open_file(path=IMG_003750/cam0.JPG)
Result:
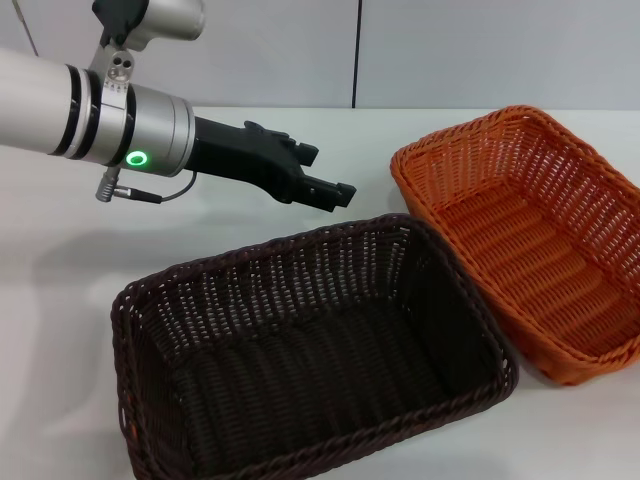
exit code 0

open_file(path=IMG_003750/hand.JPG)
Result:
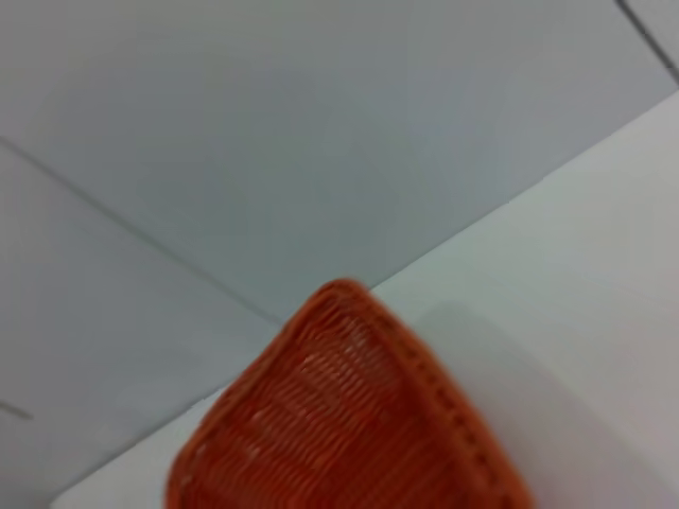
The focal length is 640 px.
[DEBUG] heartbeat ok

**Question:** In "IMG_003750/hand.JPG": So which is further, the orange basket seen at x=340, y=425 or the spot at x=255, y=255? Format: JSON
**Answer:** {"value": "spot at x=255, y=255"}

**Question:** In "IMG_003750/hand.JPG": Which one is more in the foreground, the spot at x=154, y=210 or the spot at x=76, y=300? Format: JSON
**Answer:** {"value": "spot at x=154, y=210"}

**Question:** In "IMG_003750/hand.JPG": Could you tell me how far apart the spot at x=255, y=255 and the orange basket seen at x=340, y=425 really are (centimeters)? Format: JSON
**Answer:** {"value_cm": 18.8}

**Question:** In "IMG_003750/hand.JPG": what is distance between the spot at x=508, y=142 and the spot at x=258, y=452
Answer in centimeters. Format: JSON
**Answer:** {"value_cm": 29.2}

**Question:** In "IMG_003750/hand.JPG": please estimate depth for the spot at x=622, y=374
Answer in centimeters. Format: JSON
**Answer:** {"value_cm": 35.8}

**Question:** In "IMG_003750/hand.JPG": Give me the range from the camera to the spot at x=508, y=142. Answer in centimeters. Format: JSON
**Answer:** {"value_cm": 49.0}

